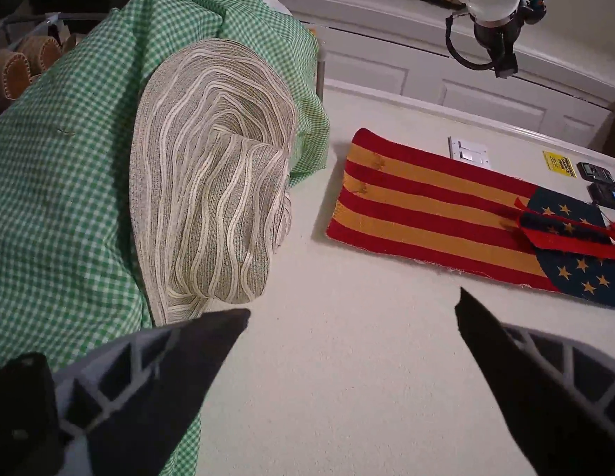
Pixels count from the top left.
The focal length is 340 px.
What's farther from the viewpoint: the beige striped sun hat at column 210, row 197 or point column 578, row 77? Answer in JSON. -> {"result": "point column 578, row 77"}
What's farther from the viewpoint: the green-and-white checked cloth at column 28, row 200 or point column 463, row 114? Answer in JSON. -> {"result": "point column 463, row 114"}
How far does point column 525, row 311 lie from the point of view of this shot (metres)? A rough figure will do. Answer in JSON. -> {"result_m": 0.61}
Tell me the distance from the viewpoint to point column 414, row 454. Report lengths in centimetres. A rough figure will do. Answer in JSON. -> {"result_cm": 46}
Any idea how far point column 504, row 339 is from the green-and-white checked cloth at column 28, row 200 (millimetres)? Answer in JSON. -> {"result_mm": 285}
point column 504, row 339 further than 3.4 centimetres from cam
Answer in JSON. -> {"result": true}
